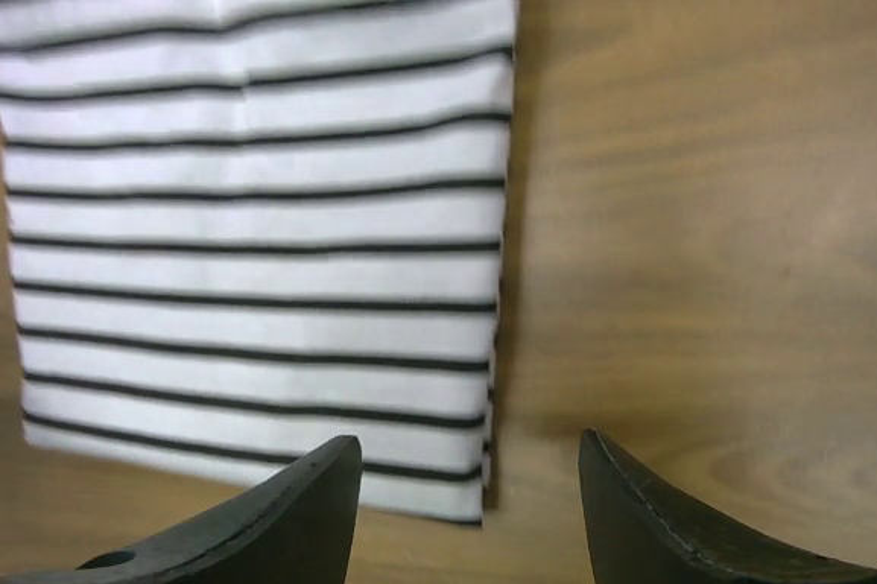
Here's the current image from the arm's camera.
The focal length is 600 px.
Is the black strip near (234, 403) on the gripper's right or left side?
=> left
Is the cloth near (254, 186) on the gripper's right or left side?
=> left
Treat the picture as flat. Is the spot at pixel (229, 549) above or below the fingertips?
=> Below
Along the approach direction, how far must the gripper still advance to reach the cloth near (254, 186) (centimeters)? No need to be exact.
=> 10
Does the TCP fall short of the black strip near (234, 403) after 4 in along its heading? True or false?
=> False
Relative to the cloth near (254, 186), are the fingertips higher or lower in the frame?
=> Lower
